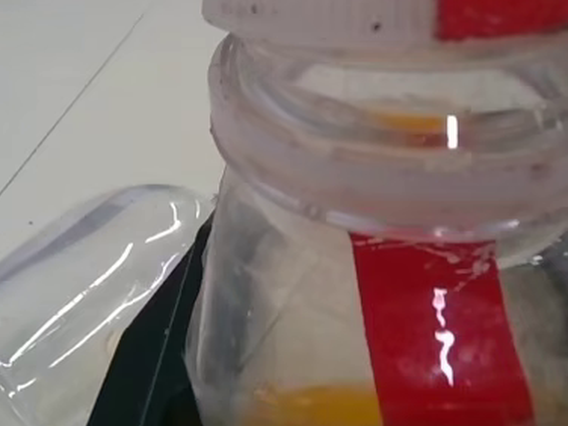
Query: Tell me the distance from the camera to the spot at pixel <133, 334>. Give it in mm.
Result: 71
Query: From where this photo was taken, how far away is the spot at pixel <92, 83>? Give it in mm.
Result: 417
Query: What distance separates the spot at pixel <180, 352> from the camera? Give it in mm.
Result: 68
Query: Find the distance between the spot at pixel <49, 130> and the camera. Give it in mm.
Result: 374
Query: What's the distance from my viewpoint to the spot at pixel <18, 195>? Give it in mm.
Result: 324
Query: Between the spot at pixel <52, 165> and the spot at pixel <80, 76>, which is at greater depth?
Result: spot at pixel <80, 76>
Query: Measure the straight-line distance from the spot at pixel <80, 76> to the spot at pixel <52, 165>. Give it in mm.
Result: 109
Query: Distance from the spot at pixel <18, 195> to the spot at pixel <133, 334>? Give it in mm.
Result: 283
